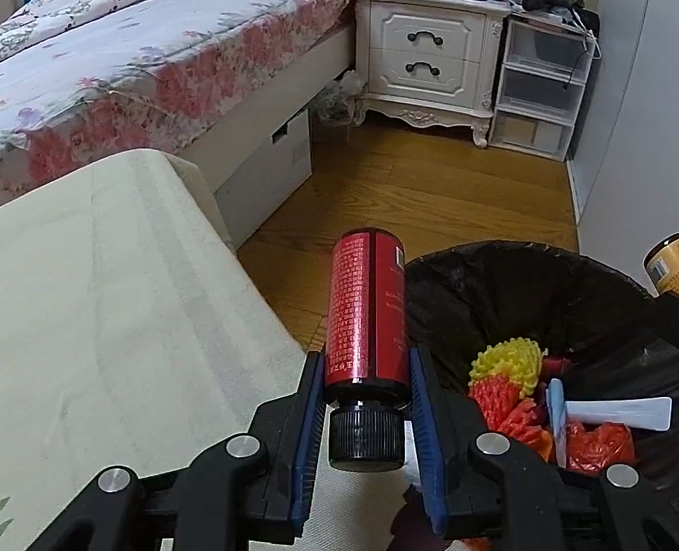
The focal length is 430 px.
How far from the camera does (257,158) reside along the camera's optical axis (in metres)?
1.072

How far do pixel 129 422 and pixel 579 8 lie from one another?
1.759 metres

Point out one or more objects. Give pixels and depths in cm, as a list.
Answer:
- red bottle [365,320]: 11.2 cm

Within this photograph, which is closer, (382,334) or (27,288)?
(382,334)

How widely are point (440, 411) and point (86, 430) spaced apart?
135 mm

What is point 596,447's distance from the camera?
0.723 feet

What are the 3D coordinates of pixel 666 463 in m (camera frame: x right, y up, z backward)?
(0.206, -0.125, -0.197)

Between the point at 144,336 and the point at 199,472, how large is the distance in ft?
0.383

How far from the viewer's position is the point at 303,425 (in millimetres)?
89

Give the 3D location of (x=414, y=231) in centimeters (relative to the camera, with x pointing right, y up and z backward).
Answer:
(20.9, 12.3, -118.4)

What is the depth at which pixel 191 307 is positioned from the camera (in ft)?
0.597

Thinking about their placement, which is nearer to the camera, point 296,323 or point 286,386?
point 286,386

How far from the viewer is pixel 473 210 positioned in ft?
4.095

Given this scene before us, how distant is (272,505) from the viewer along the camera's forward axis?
6.8 centimetres

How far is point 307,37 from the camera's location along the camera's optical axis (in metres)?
1.067

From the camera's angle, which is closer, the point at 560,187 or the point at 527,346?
the point at 527,346

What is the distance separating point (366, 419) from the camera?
104 mm

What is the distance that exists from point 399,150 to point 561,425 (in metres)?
1.364
